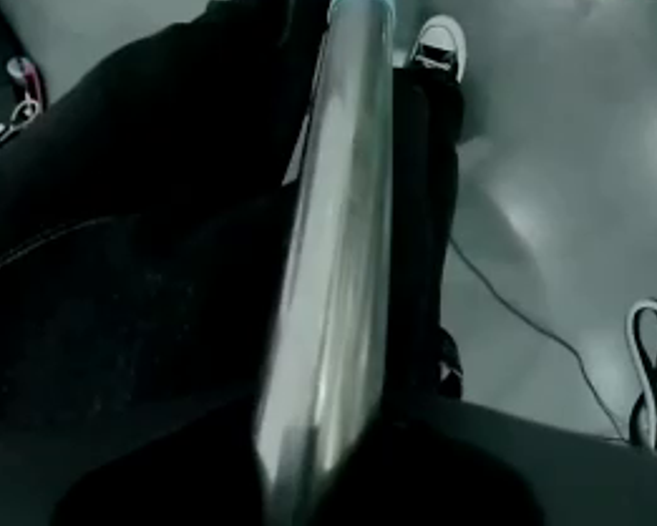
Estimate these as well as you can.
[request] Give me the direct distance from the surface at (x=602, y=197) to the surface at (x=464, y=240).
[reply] Going straight from the surface at (x=602, y=197) to the surface at (x=464, y=240) covers 327 mm.
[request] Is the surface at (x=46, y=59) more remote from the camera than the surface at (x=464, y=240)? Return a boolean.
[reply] True
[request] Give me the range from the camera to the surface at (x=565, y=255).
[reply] The surface at (x=565, y=255) appears at a camera distance of 800 mm.
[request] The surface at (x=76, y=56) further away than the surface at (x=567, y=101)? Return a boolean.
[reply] True
